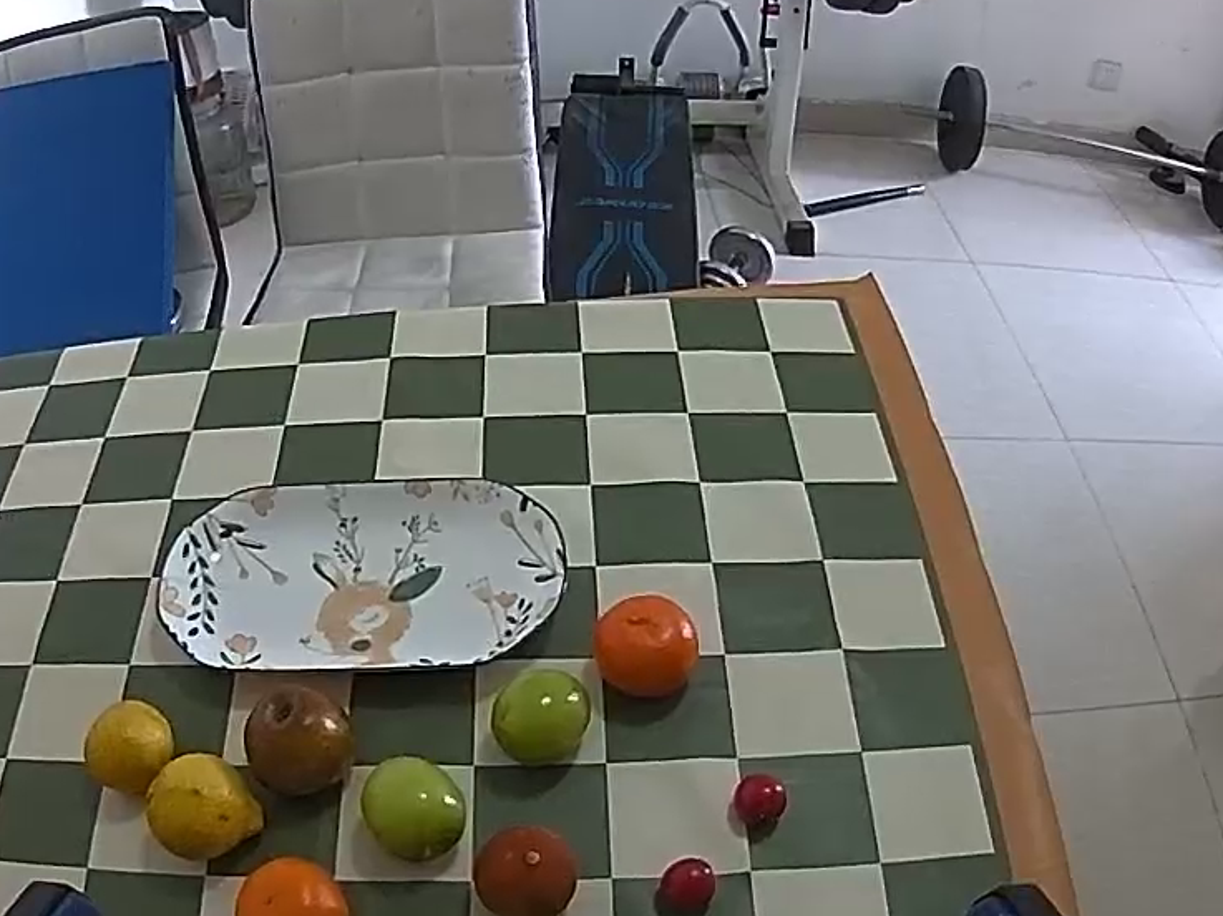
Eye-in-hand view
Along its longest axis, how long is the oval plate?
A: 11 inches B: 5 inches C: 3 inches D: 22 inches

A: 11 inches

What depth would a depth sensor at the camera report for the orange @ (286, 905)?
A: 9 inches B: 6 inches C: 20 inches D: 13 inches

C: 20 inches

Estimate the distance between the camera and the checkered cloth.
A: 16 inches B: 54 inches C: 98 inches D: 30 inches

D: 30 inches

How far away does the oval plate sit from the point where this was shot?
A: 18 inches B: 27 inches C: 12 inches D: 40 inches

B: 27 inches

